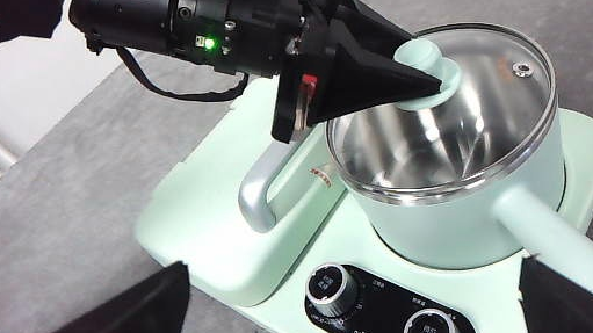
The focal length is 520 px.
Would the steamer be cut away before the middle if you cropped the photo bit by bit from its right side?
yes
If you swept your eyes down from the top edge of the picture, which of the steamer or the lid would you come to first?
the lid
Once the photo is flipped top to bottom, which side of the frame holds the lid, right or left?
right
